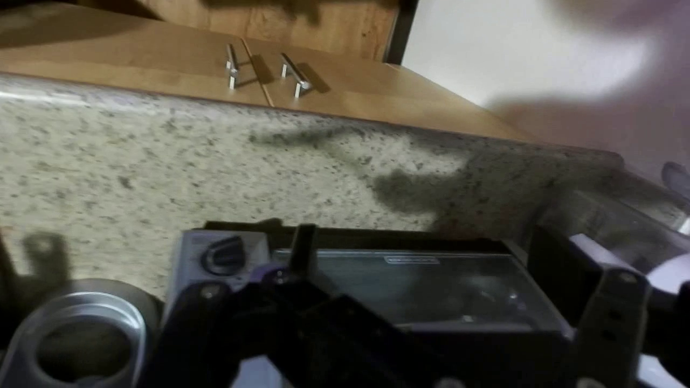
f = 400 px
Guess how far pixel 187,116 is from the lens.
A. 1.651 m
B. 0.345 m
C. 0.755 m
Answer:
B.
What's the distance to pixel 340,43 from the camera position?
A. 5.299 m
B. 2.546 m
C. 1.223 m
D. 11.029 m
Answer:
C.
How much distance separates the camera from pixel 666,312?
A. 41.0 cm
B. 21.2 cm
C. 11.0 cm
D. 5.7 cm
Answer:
C.
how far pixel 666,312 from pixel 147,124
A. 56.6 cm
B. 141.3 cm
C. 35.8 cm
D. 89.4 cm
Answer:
C.
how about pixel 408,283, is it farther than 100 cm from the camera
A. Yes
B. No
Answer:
B.
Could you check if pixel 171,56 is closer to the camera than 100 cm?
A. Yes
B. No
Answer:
A.
